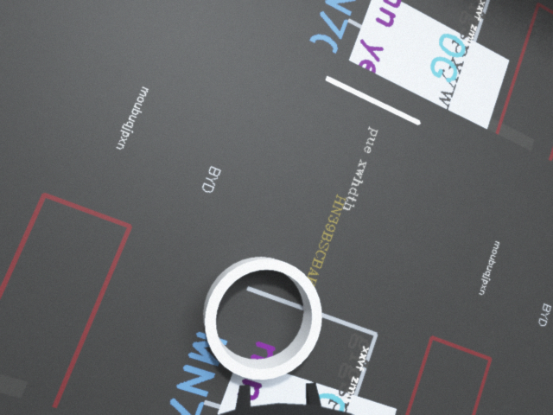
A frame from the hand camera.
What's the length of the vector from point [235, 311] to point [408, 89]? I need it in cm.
25.0
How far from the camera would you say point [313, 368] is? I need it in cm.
36.1
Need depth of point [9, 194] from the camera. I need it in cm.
31.3
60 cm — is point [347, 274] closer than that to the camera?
Yes
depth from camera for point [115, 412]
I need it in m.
0.324
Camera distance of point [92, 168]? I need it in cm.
32.7
